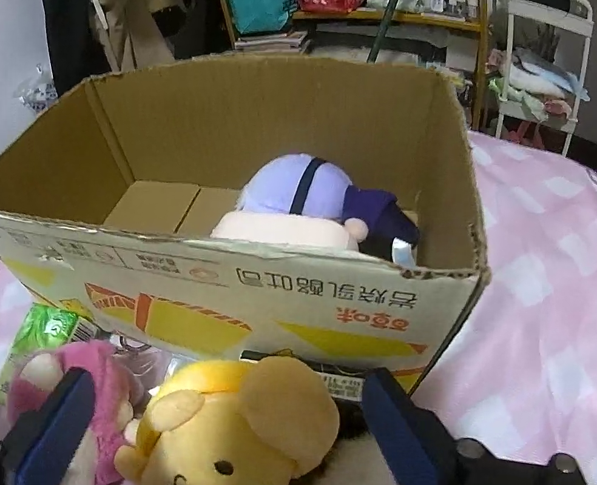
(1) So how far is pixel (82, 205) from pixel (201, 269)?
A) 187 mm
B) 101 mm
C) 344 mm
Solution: A) 187 mm
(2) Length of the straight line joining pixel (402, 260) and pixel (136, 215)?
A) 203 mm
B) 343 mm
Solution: A) 203 mm
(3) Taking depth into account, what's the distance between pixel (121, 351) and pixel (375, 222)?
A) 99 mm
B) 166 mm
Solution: B) 166 mm
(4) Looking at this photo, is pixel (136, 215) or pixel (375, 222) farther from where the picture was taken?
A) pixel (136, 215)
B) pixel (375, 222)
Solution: A) pixel (136, 215)
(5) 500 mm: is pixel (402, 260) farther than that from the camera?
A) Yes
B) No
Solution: B) No
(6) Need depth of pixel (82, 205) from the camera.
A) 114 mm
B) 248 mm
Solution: B) 248 mm
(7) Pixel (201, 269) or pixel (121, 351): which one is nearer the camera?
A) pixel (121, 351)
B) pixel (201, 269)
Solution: B) pixel (201, 269)
